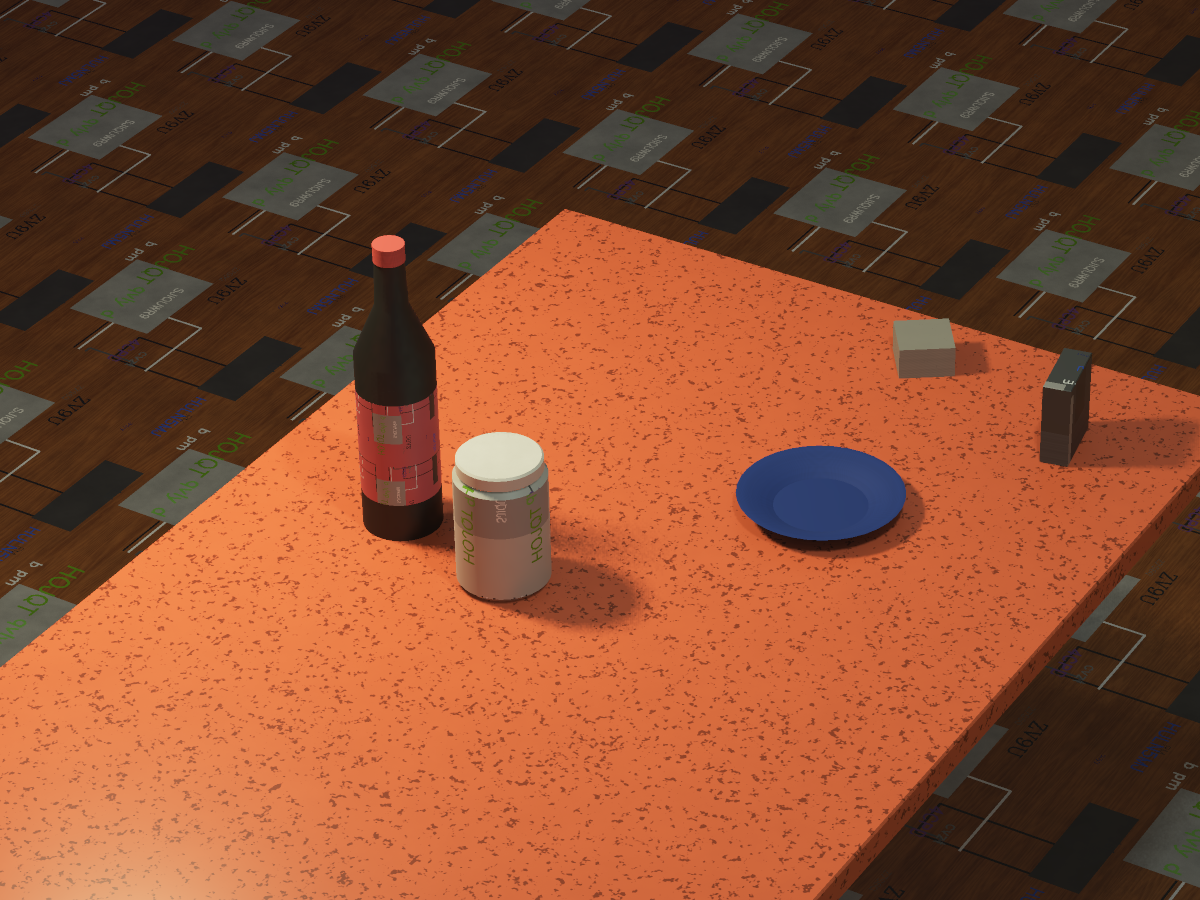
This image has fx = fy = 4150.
the camera and the plate located at (821, 493) less than 8 metres apart? Return JSON.
=> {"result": true}
What depth would a depth sensor at the camera report for the jar located at (501, 516)? Use metres. Return JSON.
=> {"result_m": 3.75}
distance from camera to the box located at (1065, 407)? Use metres. Return JSON.
=> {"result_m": 3.94}
